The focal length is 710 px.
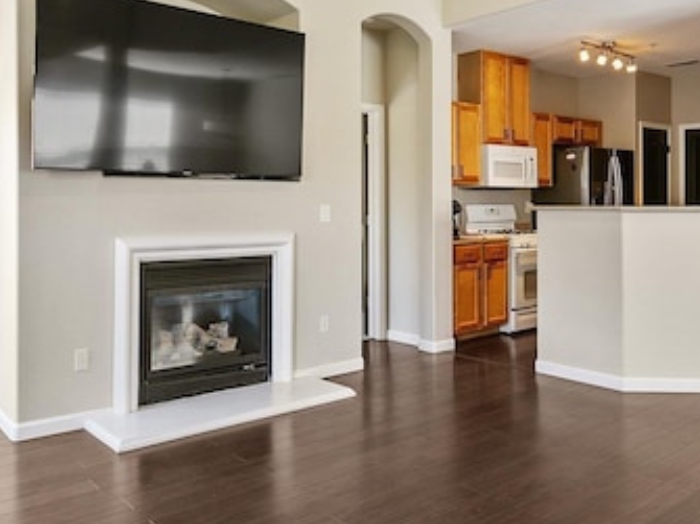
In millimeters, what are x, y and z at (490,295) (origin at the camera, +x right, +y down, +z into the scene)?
(1274, 285, 6544)

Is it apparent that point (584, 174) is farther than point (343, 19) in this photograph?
Yes

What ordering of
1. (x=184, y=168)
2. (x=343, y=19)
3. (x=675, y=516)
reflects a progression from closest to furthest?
1. (x=675, y=516)
2. (x=184, y=168)
3. (x=343, y=19)

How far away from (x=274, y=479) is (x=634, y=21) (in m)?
4.77

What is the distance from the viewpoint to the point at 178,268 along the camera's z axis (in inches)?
174

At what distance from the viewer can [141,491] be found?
10.7ft

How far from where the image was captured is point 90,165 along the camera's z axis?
389 cm

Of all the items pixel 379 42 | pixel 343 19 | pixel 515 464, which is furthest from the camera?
pixel 379 42

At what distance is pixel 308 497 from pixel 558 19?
4399mm

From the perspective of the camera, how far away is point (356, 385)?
500cm

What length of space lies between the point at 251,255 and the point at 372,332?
2114 mm

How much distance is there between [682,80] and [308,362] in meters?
5.99

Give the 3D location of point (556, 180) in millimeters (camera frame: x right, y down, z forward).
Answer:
(2328, -930, 7941)

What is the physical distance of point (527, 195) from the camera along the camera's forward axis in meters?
7.86

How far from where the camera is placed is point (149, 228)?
14.1ft

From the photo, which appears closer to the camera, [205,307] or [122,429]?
[122,429]

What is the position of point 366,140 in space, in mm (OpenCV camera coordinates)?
(153, -1110, 6397)

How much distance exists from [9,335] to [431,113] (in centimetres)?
360

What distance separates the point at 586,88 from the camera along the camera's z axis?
843 centimetres

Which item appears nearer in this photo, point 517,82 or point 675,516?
point 675,516

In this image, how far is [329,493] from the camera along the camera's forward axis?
3226 millimetres

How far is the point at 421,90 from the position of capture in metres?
5.98

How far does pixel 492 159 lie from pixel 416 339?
1.90 metres
